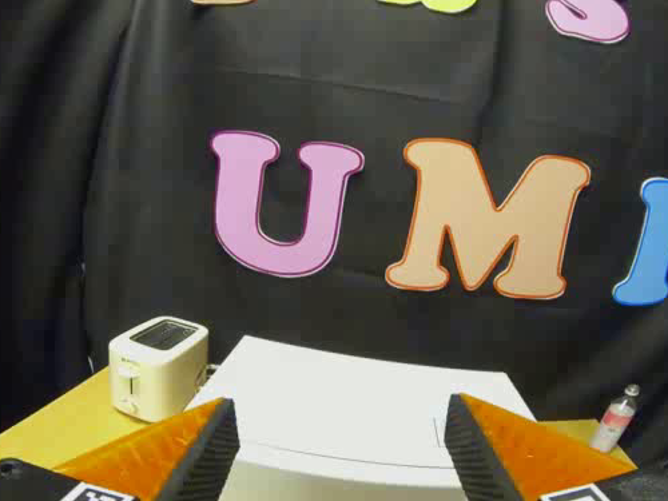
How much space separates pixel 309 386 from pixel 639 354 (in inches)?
27.33

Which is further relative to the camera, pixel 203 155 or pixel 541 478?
pixel 203 155

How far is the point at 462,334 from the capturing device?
0.764 m

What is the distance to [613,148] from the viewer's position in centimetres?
65.7

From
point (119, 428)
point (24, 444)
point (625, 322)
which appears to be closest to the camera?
point (24, 444)

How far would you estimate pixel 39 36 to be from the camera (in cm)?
60.9

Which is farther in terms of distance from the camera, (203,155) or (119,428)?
(203,155)

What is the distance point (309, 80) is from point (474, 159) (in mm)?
359

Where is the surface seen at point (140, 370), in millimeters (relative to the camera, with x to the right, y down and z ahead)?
(-314, 230, 627)

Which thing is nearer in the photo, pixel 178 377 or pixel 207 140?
pixel 178 377

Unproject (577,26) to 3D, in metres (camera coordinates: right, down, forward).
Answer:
(0.484, -0.489, 0.630)

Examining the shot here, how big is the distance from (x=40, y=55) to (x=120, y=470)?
92.2cm

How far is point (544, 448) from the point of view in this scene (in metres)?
0.106

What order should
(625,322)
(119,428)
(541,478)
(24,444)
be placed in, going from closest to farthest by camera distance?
(541,478)
(24,444)
(119,428)
(625,322)

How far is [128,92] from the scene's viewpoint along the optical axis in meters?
0.832

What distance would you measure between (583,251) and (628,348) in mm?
272

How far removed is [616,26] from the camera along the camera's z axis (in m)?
0.607

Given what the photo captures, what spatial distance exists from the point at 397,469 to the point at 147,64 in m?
0.972

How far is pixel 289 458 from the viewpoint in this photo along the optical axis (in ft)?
1.150

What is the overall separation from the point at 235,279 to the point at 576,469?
81.1 cm

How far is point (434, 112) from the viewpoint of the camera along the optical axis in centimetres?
72.1

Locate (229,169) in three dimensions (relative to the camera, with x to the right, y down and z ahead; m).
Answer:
(-0.210, -0.181, 0.818)

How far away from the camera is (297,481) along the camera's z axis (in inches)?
13.49
